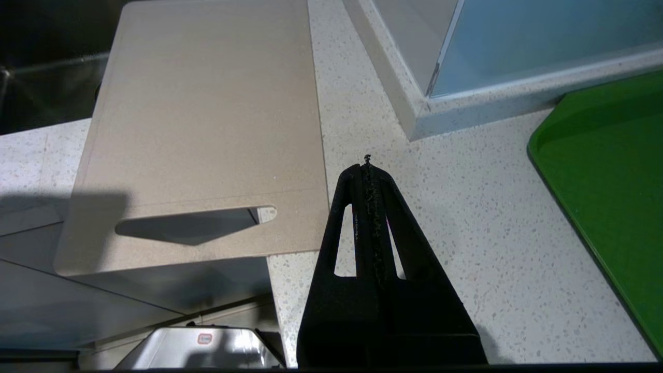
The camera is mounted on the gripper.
Prompt: distance camera the spot at 541,205
Response: 12.3 inches or so.

Prompt: The spot at 253,301 — depth?
Response: 43.2 inches.

Prompt: Guess how far the green tray at 610,196 is from the lens.
Response: 12.6 inches.

